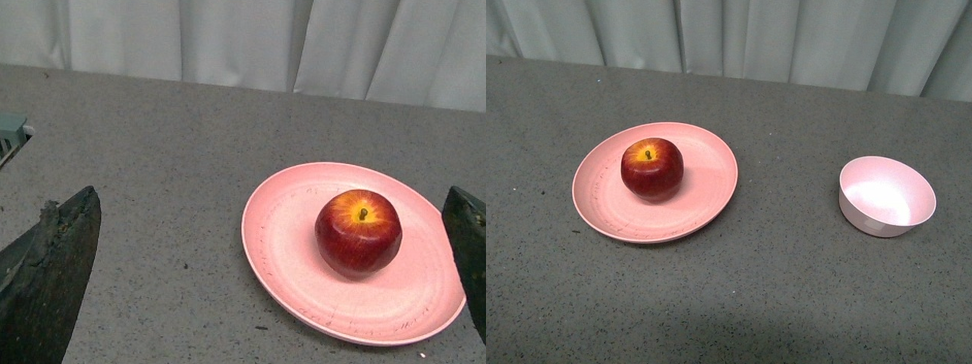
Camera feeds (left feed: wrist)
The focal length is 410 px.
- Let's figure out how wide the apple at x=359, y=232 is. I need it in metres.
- 0.081 metres.
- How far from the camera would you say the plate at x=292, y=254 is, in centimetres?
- 42.9 centimetres.
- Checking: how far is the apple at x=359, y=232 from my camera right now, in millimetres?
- 374 millimetres.
